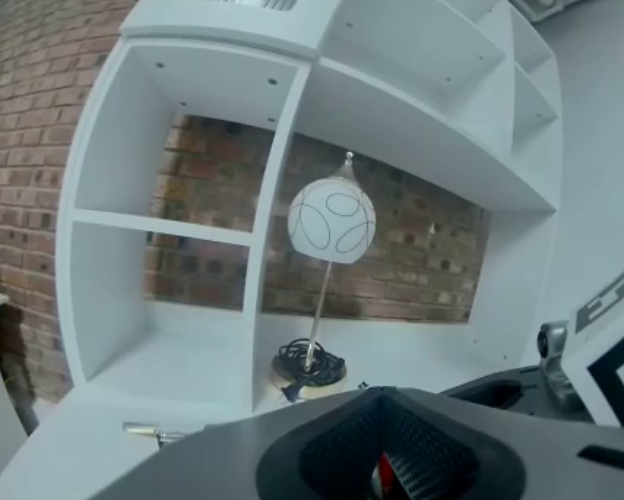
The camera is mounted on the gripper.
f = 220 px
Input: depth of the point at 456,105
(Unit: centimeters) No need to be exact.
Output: approximately 49 centimeters
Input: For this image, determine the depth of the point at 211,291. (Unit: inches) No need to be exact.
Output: approximately 22 inches
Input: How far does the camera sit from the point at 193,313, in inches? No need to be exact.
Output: approximately 19 inches
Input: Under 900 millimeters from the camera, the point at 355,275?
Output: yes
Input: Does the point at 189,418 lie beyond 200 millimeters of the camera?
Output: yes
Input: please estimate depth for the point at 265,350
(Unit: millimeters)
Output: approximately 483 millimeters
